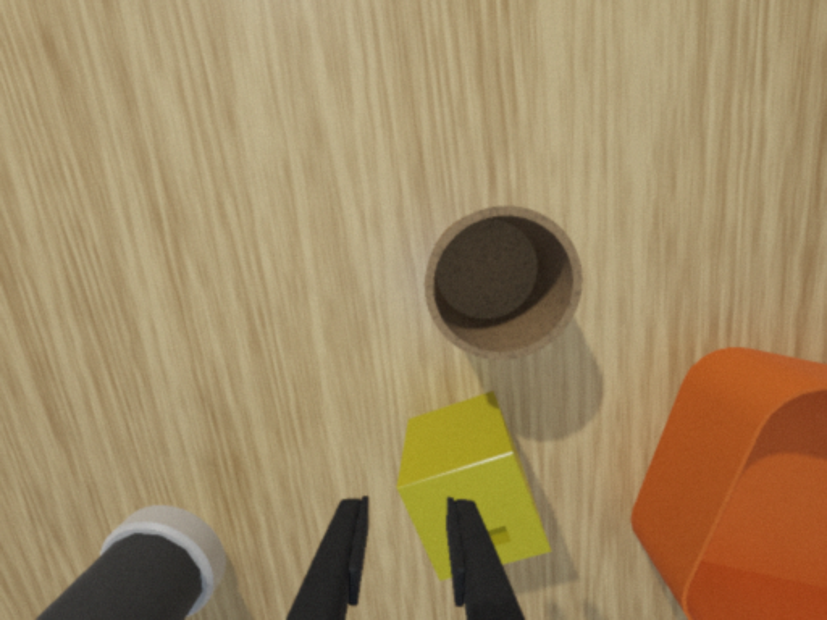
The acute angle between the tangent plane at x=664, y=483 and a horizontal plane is 90°.
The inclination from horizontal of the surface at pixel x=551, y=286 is 90°.
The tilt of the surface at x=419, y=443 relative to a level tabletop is 90°.
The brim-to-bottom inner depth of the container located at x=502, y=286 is 6.3 centimeters.
